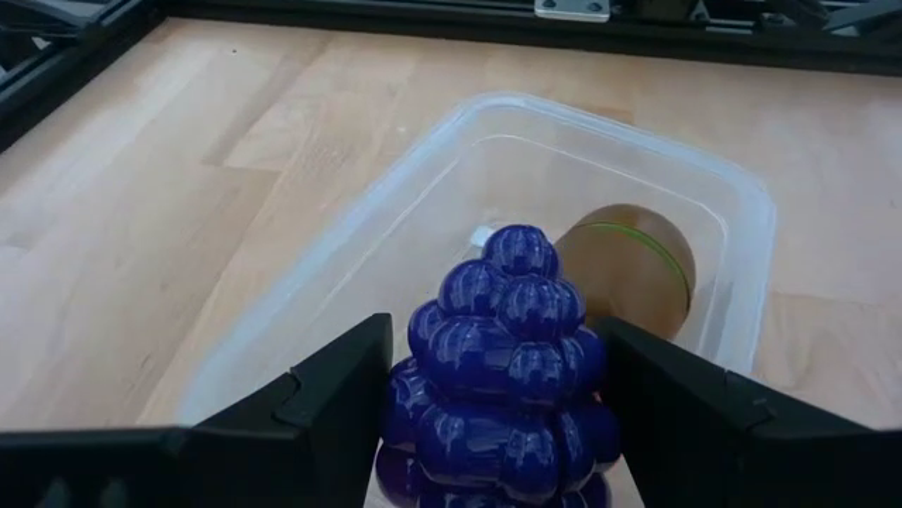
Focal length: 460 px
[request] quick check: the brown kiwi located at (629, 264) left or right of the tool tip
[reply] right
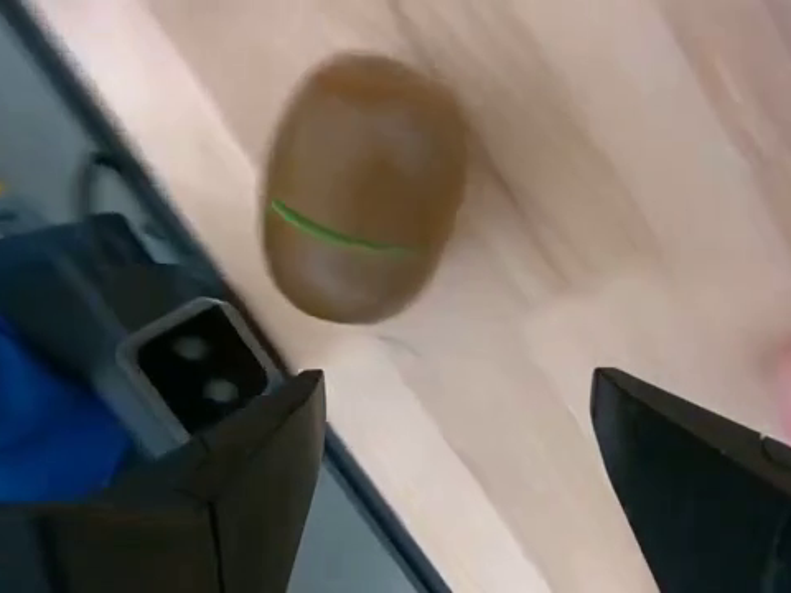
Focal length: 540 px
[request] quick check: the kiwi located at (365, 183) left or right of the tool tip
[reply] left
